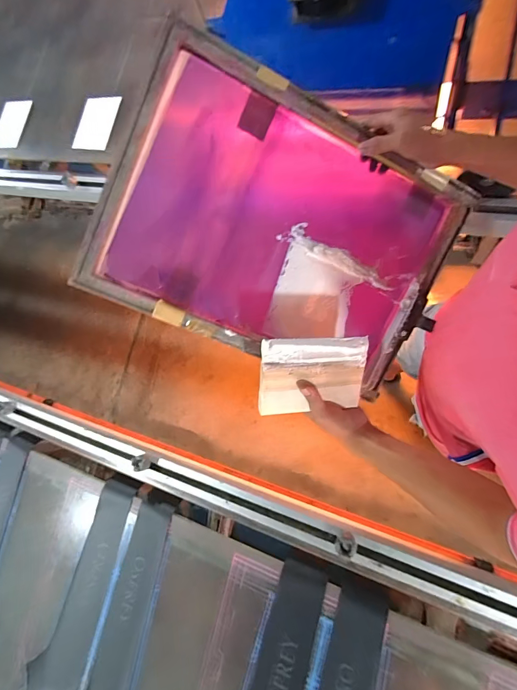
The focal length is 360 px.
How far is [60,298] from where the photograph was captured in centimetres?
206.2

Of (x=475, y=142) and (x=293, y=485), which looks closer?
(x=475, y=142)

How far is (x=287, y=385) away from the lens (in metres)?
0.54

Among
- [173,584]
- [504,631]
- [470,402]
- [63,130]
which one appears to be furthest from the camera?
[63,130]

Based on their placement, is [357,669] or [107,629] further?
[107,629]

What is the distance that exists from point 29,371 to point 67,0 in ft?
5.49

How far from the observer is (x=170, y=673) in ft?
2.50

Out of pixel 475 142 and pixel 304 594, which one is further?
pixel 304 594

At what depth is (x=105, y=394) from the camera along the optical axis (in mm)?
1859

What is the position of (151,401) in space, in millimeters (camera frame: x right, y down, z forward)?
(-505, 267, 1708)

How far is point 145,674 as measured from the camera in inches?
30.99

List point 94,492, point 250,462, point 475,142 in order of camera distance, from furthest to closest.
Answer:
point 250,462 > point 94,492 > point 475,142

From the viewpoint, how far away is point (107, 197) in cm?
52.5

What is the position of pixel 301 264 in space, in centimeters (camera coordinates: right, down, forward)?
(7.2, -13.6, 60.2)

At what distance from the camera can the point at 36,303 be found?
7.004ft

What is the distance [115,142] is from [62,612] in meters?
1.31

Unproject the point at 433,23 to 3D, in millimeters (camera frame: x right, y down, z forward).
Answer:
(330, -606, 667)

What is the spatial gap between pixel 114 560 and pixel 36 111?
1.46m

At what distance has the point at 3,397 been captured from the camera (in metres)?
1.04

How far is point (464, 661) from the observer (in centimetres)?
59.7

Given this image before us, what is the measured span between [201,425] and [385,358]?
1.15 metres

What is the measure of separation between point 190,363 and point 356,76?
1.26m

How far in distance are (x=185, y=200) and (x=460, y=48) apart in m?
0.62
